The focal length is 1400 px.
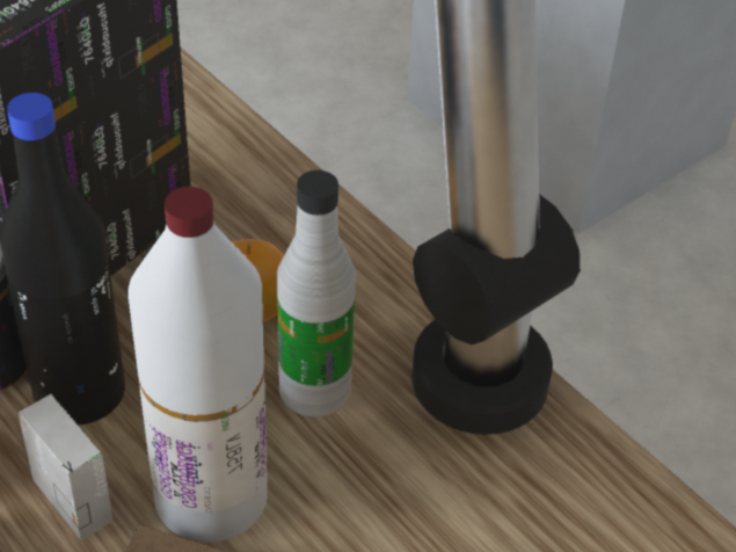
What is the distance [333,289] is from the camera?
1.050 meters

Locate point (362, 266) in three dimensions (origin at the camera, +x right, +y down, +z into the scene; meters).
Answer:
(-0.005, -0.009, 1.272)

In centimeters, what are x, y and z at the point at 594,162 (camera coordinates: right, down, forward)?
(33.5, -16.8, 208.1)

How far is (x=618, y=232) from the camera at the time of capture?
7.201ft

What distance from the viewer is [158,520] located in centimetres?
107.7

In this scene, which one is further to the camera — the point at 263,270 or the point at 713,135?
the point at 713,135

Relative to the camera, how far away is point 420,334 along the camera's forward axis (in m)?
1.176

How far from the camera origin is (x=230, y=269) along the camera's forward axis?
898 mm

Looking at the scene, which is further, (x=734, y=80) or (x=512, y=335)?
(x=734, y=80)

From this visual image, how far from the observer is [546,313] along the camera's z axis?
6.792 ft

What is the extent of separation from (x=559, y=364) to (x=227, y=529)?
3.345ft

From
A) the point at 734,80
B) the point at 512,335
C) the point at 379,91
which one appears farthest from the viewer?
the point at 379,91

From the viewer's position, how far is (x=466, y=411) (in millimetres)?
1122

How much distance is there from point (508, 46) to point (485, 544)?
38.3 centimetres

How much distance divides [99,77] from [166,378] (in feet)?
0.968

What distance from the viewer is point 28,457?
1.075 meters

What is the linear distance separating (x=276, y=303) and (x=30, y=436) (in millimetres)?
247

